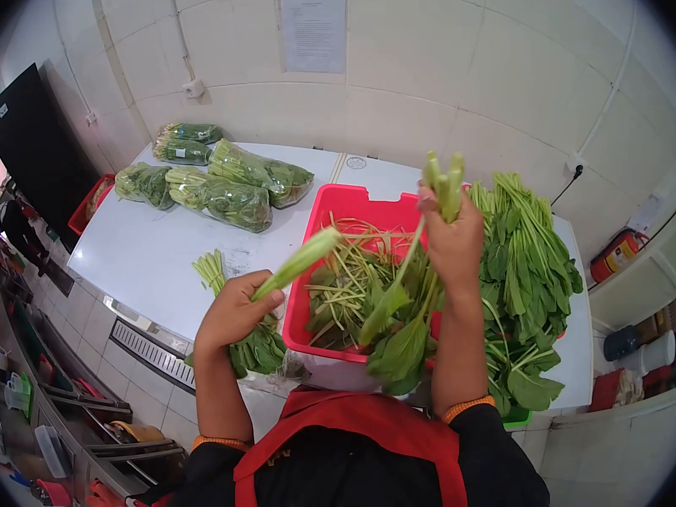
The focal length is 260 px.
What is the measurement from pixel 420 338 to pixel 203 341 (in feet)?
1.109

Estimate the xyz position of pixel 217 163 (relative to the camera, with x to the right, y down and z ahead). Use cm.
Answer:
(-43.5, -32.9, 83.3)

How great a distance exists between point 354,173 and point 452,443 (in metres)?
0.927

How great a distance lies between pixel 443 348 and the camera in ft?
1.085

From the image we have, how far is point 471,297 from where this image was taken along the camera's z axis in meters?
0.280

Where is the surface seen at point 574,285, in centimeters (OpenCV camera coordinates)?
(62.7, 8.1, 47.0)

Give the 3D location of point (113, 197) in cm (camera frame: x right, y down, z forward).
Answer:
(-110.4, -27.9, 90.9)

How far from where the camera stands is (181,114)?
990mm

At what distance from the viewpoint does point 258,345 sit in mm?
599

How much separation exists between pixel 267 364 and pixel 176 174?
0.697 meters

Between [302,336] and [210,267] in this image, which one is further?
[210,267]

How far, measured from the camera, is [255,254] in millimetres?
761

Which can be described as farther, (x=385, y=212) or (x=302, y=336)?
(x=385, y=212)

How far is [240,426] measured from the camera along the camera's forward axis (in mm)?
343

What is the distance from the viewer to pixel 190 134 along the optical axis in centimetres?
98.9

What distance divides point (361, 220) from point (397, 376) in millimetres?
472

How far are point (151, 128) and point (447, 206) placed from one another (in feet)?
4.937

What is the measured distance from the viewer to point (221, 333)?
30.0cm

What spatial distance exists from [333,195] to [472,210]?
19.22 inches

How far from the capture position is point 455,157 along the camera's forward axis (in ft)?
0.750
